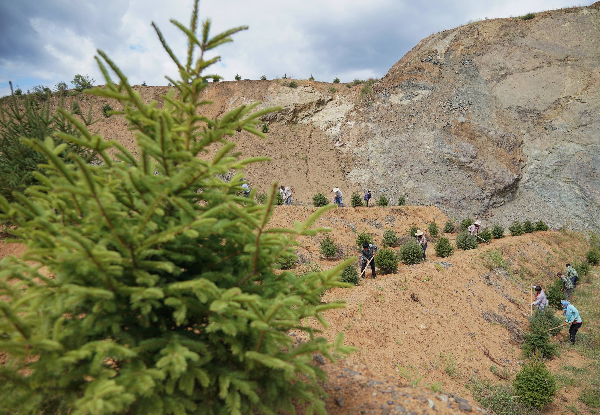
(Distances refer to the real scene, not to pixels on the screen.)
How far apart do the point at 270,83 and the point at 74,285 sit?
116 feet

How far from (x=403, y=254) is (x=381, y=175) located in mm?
15381

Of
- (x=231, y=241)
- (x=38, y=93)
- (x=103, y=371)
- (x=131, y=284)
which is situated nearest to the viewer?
(x=103, y=371)

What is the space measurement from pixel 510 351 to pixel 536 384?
7.67 ft

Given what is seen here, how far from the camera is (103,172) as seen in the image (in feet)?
9.23

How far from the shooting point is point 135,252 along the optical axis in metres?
2.18

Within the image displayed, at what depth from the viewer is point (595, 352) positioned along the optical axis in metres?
8.90

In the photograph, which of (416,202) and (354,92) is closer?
(416,202)

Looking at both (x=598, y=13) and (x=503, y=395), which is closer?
(x=503, y=395)

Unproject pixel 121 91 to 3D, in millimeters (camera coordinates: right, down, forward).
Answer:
(-1632, -1062, 2830)

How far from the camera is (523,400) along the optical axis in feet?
21.4

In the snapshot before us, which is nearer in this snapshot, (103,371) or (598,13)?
(103,371)

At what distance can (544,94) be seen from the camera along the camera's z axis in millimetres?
26609

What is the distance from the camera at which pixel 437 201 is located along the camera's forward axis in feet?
77.7

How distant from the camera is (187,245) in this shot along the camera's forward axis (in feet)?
8.18

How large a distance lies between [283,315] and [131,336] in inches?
46.2

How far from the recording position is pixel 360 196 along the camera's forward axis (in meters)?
25.5

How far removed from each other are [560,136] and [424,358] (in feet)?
91.9

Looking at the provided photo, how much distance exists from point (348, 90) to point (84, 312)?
117 ft

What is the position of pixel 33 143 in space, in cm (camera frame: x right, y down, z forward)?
(-187, -45, 217)

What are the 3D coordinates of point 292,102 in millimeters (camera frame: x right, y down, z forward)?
(-808, -11226, 33156)

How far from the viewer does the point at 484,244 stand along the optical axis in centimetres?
1659

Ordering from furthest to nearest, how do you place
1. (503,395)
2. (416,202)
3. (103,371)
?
(416,202) > (503,395) > (103,371)
